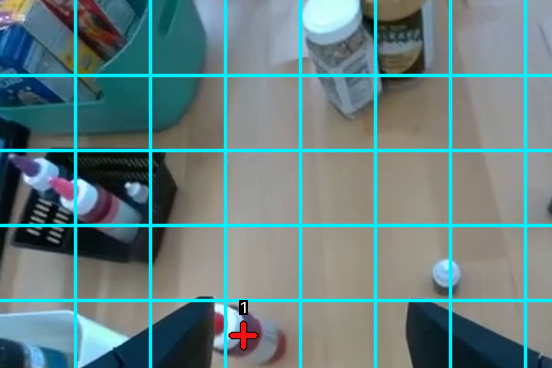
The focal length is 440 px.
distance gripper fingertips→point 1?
18.8 cm.
